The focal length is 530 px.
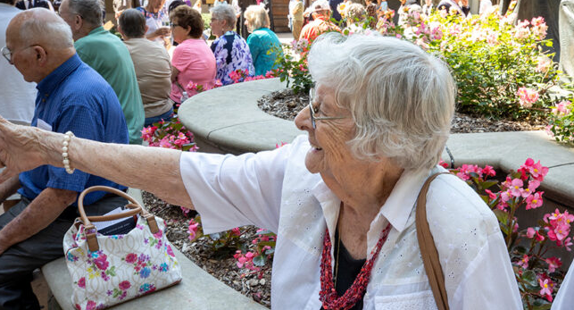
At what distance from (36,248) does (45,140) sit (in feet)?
3.80

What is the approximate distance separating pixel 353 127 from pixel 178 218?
2.19 m

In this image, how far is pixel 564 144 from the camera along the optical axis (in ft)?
10.5

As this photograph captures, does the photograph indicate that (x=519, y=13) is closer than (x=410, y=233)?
No

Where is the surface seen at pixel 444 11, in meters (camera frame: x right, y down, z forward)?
(1.62, -1.48, 5.43)

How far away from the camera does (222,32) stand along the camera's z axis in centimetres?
637

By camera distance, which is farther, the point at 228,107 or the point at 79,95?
the point at 228,107

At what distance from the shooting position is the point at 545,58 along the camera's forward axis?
446 cm

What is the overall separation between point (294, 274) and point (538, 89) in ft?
11.4

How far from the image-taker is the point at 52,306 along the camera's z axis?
2711 millimetres

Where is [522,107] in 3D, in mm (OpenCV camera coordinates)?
(1853, -372, 4142)

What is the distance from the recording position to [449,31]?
4747mm

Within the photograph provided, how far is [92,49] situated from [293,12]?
13211 mm

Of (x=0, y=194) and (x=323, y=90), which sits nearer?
(x=323, y=90)

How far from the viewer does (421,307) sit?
4.33ft

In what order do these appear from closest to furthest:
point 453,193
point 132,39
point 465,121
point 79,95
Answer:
point 453,193 < point 79,95 < point 465,121 < point 132,39

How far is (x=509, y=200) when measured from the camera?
7.25ft

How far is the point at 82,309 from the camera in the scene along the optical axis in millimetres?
2211

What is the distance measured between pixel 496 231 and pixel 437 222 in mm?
146

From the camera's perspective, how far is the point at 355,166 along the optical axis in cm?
147

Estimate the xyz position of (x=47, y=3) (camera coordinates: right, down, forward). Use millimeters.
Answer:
(-6356, -4033, 14218)

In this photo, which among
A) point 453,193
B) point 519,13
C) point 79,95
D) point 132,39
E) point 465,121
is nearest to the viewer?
point 453,193

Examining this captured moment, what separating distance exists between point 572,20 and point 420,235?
4719 mm
